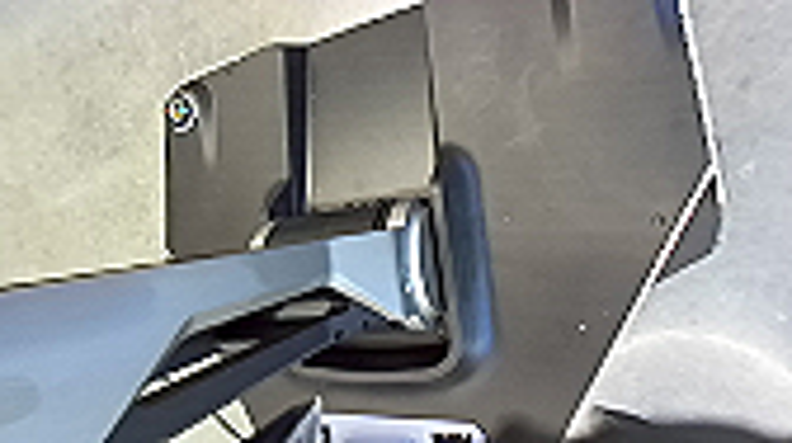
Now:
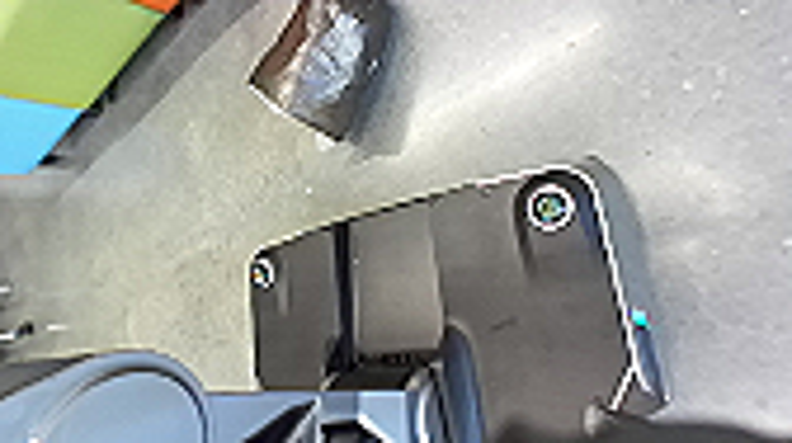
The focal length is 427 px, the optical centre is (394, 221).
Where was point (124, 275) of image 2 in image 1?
[2, 171]
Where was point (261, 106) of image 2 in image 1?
out of view
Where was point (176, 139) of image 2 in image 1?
out of view
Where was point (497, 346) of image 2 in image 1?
[516, 163]
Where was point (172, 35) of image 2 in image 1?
out of view
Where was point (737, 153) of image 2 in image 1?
out of view
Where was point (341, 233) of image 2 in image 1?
[295, 54]
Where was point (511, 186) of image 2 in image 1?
out of view
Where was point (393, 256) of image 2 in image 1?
[366, 82]
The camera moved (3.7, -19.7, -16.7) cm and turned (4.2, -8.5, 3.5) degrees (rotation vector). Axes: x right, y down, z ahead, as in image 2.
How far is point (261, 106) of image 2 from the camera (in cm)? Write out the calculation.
In image 1: out of view, so can't triangulate
Depth ~ 122.5 cm
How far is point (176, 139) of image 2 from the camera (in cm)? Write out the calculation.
In image 1: out of view, so can't triangulate
Depth ~ 145.0 cm
